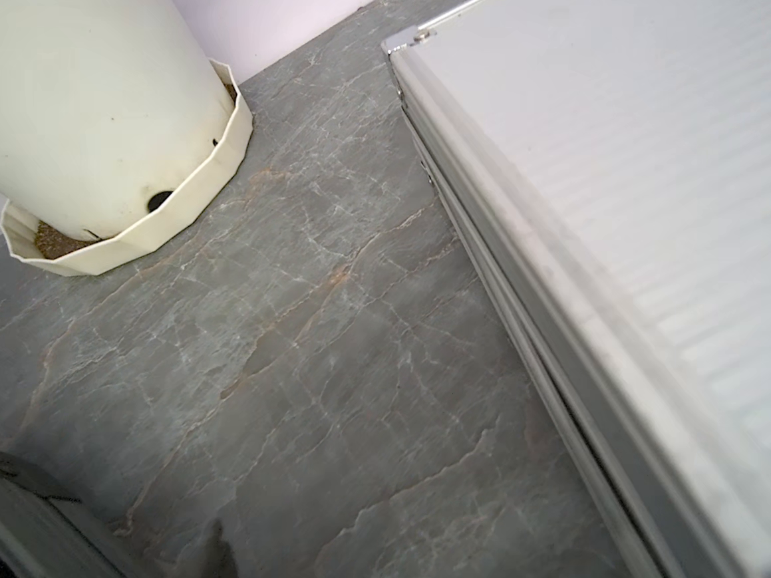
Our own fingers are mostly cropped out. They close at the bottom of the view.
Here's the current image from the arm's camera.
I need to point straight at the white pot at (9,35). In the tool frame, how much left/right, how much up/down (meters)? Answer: left by 0.176 metres, up by 0.101 metres
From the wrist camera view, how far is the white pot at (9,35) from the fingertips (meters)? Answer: 0.251 metres
